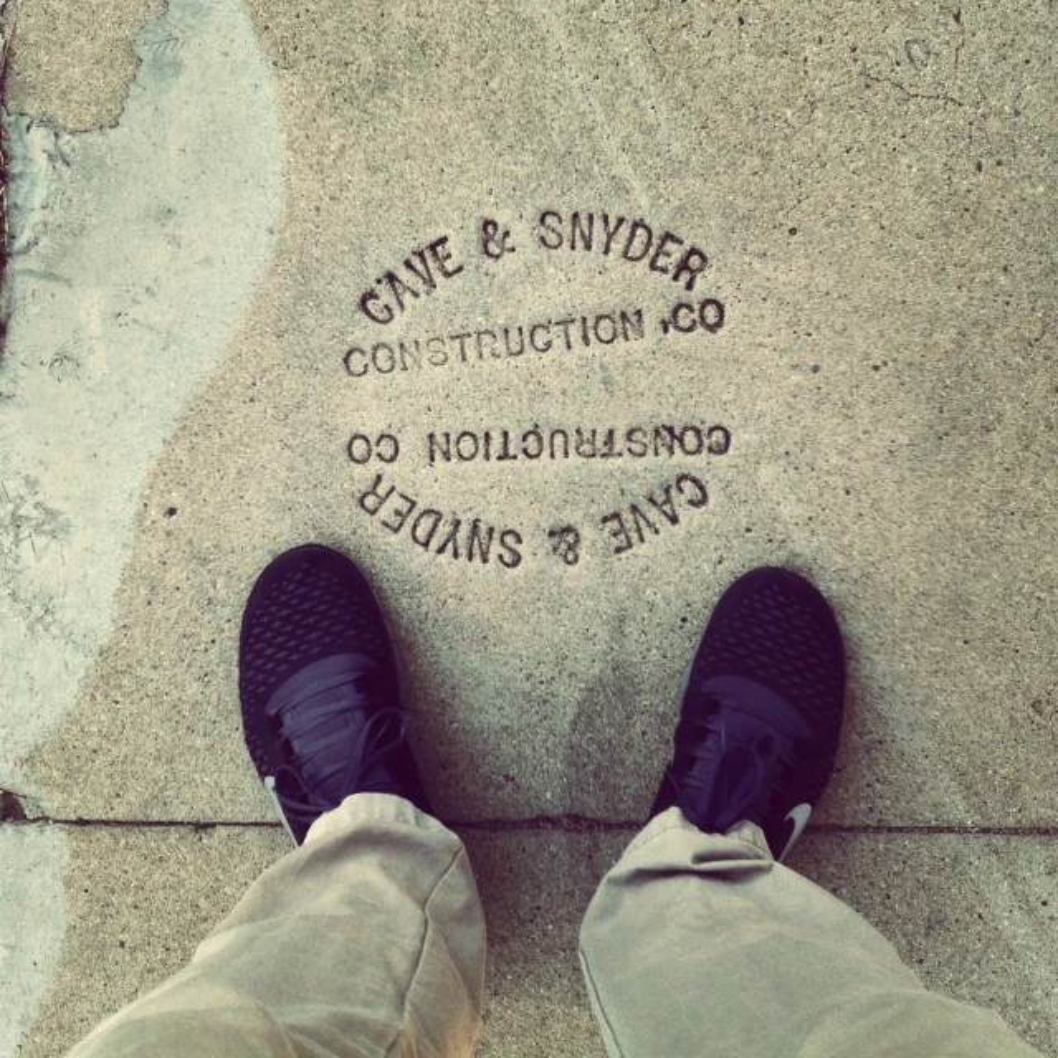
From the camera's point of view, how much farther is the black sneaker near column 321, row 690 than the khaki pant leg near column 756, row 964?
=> 17.1 cm
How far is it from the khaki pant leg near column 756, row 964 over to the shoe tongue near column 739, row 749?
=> 16.5 cm
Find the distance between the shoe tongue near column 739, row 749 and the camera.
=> 69.9 cm
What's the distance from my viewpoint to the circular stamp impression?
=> 73.1 cm
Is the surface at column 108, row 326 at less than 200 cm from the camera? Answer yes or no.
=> Yes
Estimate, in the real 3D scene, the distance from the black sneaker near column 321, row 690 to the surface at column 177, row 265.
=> 31.8 cm
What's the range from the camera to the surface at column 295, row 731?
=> 72.2 cm
